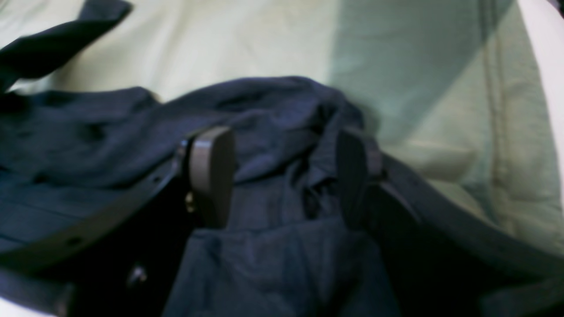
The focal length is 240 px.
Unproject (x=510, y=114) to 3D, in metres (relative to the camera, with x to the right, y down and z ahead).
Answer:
(0.185, -0.036, 0.194)

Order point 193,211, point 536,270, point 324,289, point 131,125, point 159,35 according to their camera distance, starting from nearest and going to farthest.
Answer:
point 536,270 → point 193,211 → point 324,289 → point 131,125 → point 159,35

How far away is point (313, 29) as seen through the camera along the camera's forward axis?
0.833ft

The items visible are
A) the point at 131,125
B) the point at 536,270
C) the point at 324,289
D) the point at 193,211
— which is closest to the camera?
the point at 536,270

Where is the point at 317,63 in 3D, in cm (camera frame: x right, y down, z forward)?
(3.4, -9.4, 23.9)

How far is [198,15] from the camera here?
0.289 metres

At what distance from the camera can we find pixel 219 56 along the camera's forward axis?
10.35 inches

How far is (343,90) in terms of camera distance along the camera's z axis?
0.225m

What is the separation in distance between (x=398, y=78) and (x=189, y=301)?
0.256 m

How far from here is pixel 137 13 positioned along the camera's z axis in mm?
308

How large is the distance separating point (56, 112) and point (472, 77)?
0.385 m

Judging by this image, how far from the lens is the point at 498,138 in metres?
0.189

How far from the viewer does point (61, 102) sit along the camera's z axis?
9.49 inches

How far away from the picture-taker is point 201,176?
8.4 centimetres

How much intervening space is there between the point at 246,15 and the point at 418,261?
0.969 ft

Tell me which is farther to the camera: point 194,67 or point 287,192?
point 194,67

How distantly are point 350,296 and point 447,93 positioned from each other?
18.2cm

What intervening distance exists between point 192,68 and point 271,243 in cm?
20.3

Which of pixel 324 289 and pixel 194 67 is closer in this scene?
pixel 324 289

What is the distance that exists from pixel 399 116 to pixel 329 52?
0.095m

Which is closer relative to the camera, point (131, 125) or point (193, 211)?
point (193, 211)

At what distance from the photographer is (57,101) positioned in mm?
243

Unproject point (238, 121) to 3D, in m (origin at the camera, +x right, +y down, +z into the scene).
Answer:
(-0.035, -0.030, 0.191)
